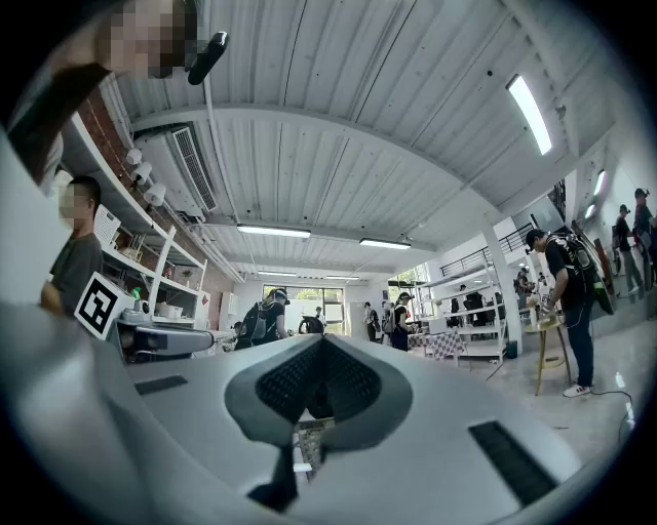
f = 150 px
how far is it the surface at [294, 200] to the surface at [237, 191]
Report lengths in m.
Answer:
Roughly 0.89 metres
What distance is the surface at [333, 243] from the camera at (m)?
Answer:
Roughly 3.61 metres
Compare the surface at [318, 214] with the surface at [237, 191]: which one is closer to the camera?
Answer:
The surface at [237, 191]
